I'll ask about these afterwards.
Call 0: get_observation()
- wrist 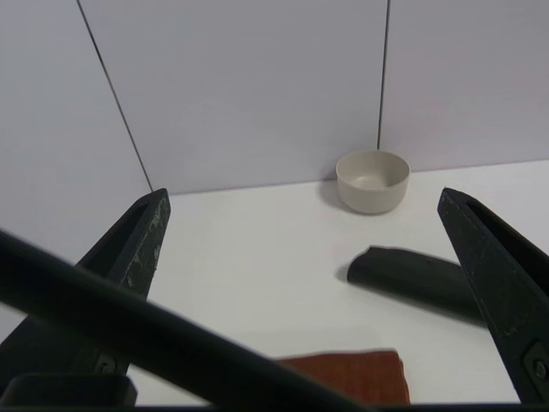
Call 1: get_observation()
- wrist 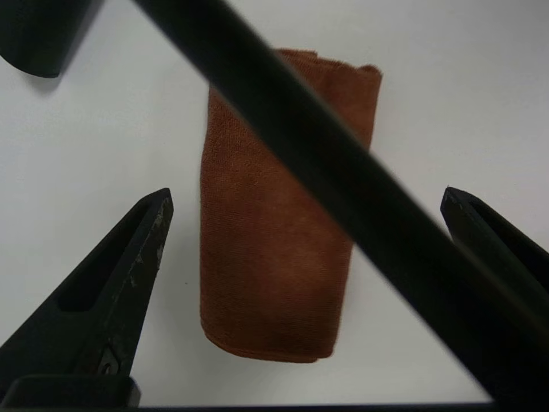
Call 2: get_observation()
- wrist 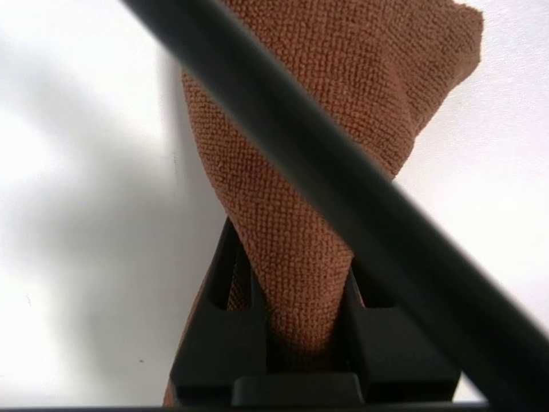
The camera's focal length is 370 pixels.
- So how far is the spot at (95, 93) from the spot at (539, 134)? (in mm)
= 160
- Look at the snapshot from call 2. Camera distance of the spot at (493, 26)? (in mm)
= 122
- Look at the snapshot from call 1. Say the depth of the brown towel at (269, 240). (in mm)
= 207
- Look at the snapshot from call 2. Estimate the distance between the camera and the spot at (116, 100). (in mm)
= 130
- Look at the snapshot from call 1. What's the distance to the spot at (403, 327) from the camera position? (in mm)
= 262
